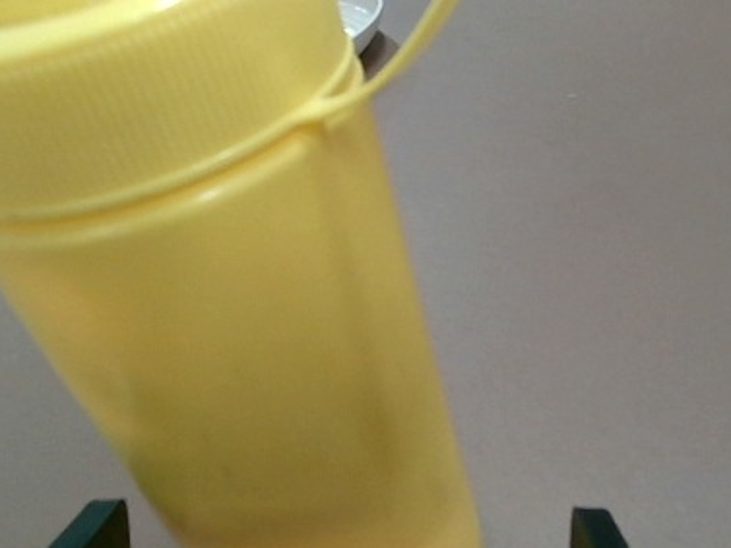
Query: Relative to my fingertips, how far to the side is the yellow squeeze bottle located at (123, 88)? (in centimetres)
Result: Left by 2.0 cm
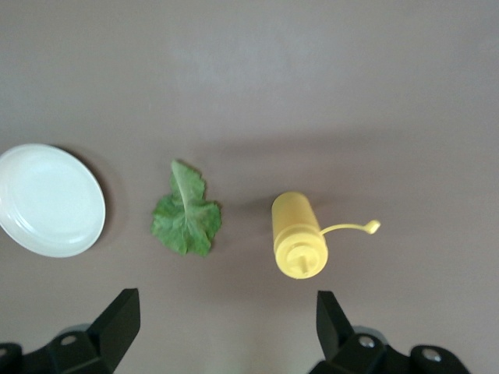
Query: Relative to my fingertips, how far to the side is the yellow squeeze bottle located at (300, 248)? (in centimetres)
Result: Right by 6.9 cm
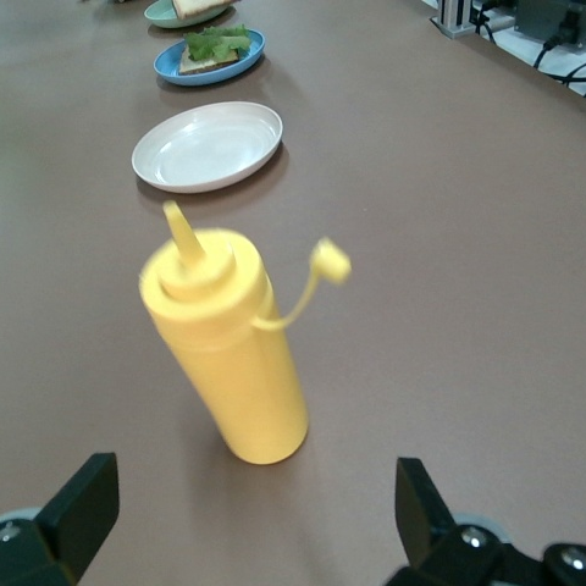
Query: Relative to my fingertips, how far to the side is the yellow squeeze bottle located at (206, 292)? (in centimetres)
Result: Left by 2.8 cm
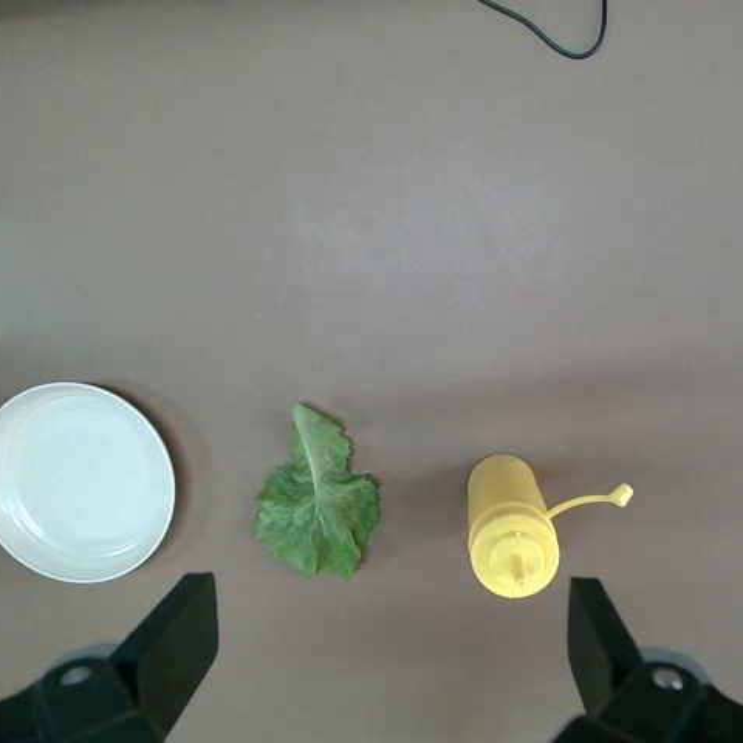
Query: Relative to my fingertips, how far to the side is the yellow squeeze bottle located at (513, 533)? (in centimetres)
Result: Right by 6.4 cm
